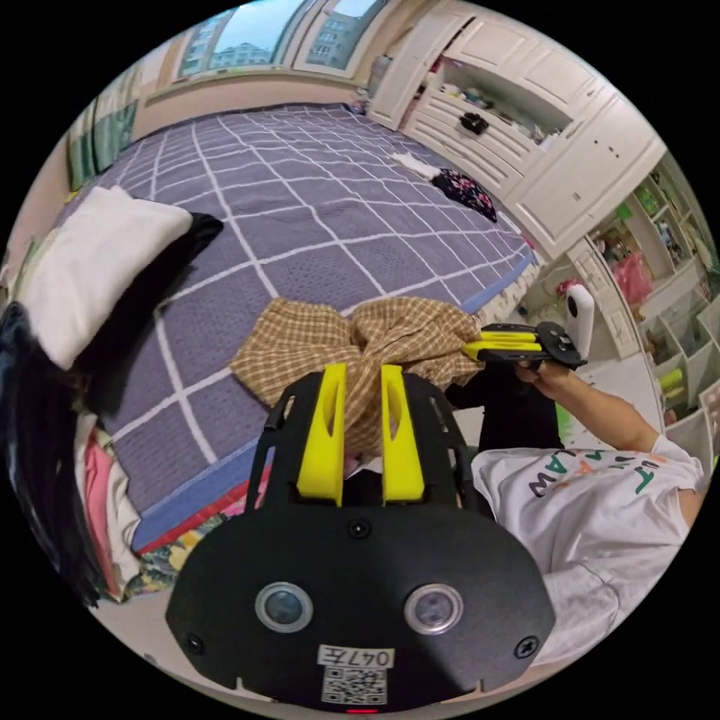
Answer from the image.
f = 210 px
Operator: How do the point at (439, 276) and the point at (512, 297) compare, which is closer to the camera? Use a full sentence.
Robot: In this photo, of the point at (439, 276) and the point at (512, 297), the one closer to the camera is the point at (439, 276).
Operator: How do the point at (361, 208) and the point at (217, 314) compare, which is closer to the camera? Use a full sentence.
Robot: In this photo, of the point at (361, 208) and the point at (217, 314), the one closer to the camera is the point at (217, 314).
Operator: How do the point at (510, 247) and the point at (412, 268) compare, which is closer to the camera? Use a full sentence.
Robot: In this photo, of the point at (510, 247) and the point at (412, 268), the one closer to the camera is the point at (412, 268).
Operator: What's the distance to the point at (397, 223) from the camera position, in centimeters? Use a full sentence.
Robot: The range from the camera to the point at (397, 223) is 49.4 cm.
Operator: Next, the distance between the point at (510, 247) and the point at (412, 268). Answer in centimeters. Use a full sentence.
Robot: The 3D distance between the point at (510, 247) and the point at (412, 268) comes to 77.5 cm.
